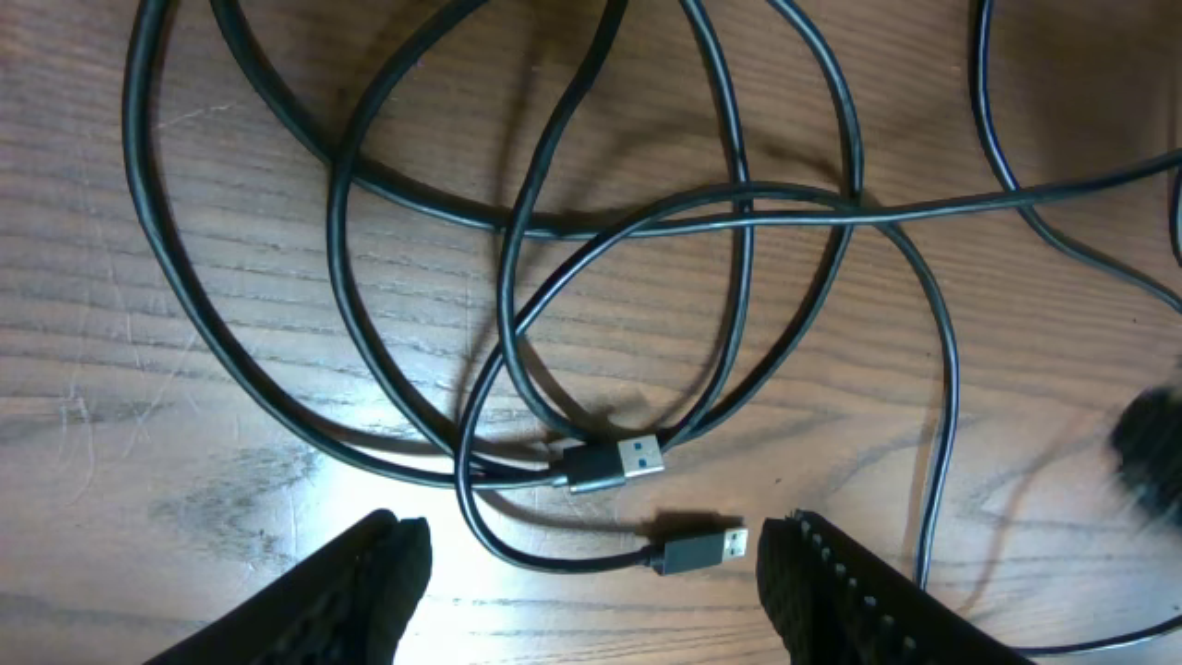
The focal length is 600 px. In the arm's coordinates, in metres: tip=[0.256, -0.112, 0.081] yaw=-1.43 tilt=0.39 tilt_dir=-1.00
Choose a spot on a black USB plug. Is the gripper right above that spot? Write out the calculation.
Black USB plug: pixel (601, 468)
Where the gripper would land: (488, 368)
Gap right in the picture: about 0.032 m
Gap up in the picture: about -0.034 m
Picture right, in the arm's axes = (cos(yaw), sin(yaw)) = (cos(-1.43), sin(-1.43)) = (0.140, -0.990)
Picture up, in the arm's axes = (-sin(yaw), cos(yaw)) = (0.990, 0.140)
Move = gap right * picture right + gap up * picture up = 0.032 * (0.140, -0.990) + (-0.034) * (0.990, 0.140) = (-0.029, -0.036) m
Goal = tip + move = (0.256, -0.112) + (-0.029, -0.036) = (0.227, -0.148) m
Length of the move = sqrt((-0.029)^2 + (-0.036)^2) = 0.046 m
Lined up (within 0.02 m)? 0.046 >= 0.02, so no
